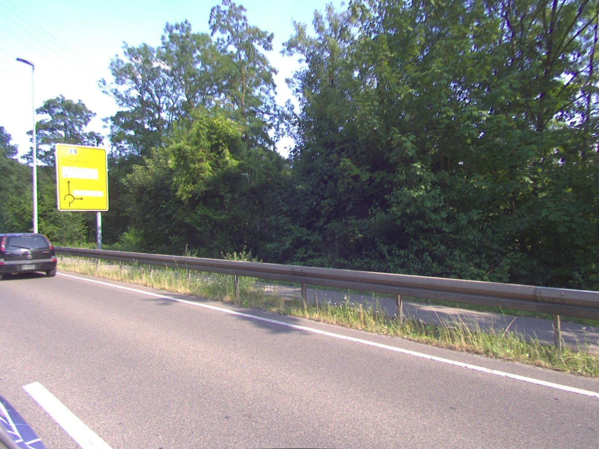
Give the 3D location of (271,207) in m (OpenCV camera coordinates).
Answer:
(-1.24, -0.72, 16.53)

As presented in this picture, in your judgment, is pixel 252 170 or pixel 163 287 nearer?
pixel 163 287

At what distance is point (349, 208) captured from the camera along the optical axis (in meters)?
12.2

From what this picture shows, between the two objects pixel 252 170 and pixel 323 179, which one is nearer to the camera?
pixel 323 179

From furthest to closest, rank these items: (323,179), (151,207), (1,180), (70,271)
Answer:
1. (1,180)
2. (151,207)
3. (323,179)
4. (70,271)

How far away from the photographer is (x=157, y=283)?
9849mm

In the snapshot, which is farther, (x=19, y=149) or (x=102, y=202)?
(x=19, y=149)

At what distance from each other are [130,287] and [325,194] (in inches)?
241

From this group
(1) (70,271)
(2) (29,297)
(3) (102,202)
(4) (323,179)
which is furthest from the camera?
(3) (102,202)

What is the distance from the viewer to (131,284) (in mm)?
10453

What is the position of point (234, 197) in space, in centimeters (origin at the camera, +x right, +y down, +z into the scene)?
(-245, -99, 1411)

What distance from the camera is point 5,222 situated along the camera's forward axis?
4122 centimetres

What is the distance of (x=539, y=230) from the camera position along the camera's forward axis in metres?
8.53

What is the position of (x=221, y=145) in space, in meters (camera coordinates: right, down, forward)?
(-3.12, -3.08, 14.96)

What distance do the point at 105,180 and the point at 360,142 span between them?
15.4 meters

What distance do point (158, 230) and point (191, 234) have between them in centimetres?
173

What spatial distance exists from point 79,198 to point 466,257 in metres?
19.3

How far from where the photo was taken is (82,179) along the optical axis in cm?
2000

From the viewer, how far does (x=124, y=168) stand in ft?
122

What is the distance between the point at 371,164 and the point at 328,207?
99.2 inches

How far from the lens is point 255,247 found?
55.5 feet

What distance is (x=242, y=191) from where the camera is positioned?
592 inches

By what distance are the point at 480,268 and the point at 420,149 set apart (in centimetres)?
297
